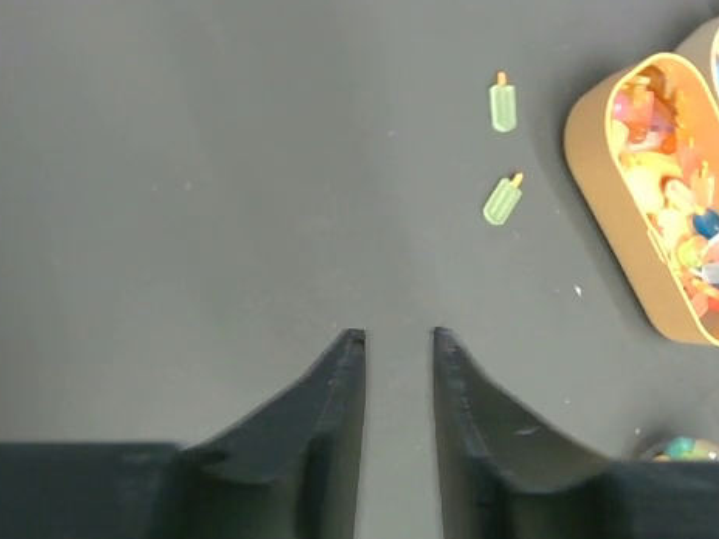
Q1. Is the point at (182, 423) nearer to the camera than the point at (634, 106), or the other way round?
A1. the point at (182, 423)

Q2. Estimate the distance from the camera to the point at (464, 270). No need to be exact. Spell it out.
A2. thirty-four centimetres

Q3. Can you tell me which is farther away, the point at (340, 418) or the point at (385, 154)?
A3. the point at (385, 154)

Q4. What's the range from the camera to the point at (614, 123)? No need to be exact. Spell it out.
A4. thirty-seven centimetres

